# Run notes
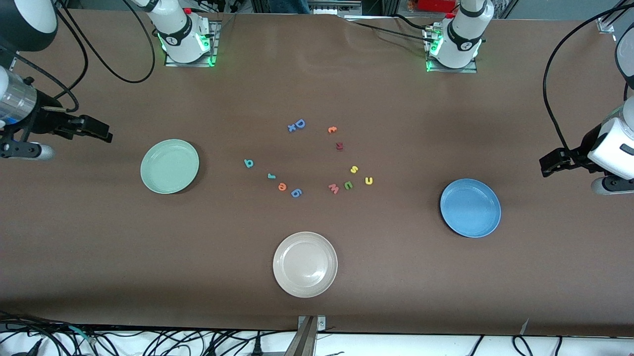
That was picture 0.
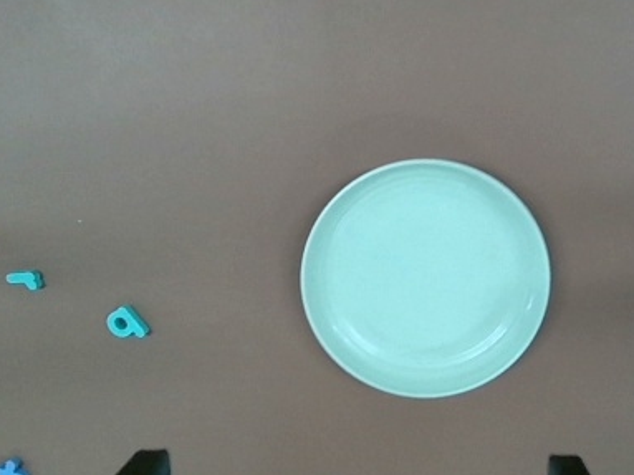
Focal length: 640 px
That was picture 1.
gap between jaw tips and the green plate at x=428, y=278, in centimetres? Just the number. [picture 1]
36.8

